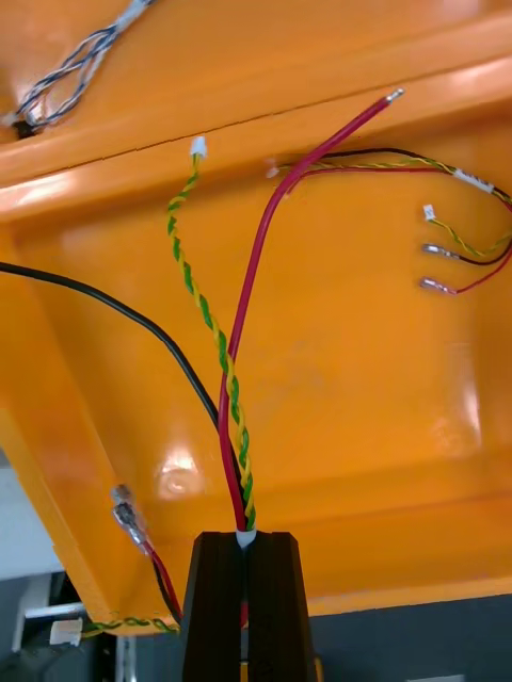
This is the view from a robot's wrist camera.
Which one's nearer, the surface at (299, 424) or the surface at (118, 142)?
The surface at (118, 142)
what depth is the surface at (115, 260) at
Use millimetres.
264 mm
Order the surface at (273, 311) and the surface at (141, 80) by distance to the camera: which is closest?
The surface at (141, 80)
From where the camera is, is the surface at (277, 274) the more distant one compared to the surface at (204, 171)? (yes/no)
Yes
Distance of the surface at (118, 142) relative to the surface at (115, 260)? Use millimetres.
95 mm
